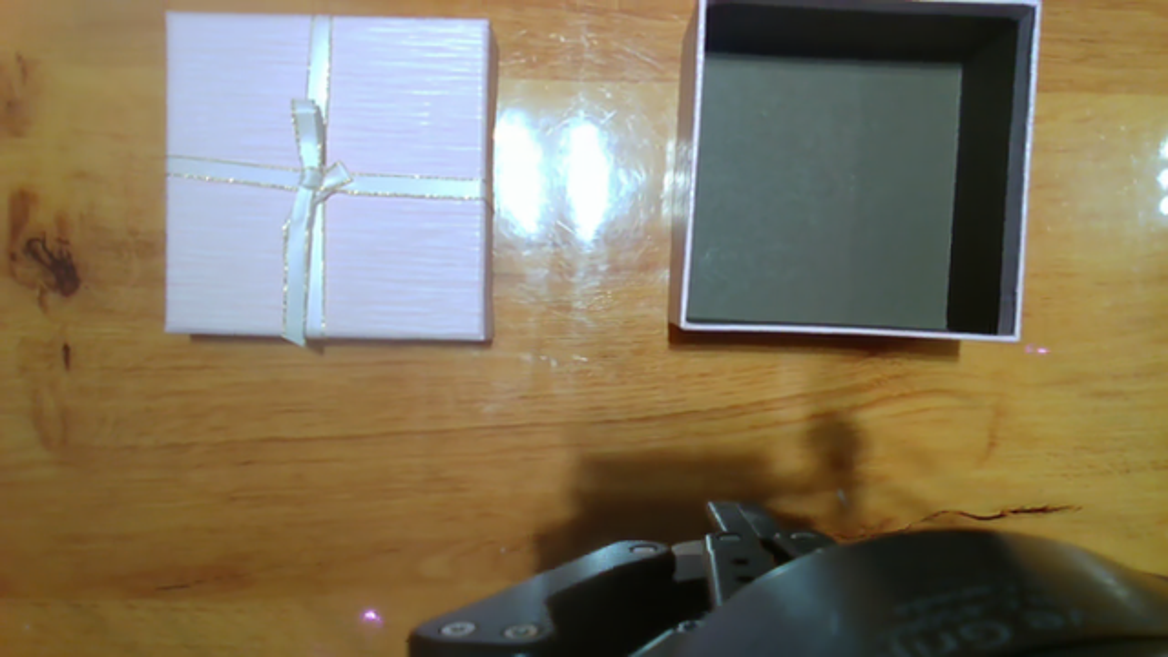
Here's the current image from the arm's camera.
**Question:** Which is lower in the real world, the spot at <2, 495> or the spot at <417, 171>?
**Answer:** the spot at <2, 495>

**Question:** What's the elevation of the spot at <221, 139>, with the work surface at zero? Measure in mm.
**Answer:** 34 mm

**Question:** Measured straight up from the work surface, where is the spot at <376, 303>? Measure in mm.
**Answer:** 32 mm

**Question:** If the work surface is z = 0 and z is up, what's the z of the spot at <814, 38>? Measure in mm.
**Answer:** 21 mm

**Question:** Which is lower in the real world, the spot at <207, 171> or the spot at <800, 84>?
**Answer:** the spot at <800, 84>

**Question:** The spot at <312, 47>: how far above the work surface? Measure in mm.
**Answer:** 34 mm

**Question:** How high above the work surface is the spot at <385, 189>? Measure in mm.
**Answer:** 33 mm

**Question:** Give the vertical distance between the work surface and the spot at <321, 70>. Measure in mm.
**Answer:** 34 mm

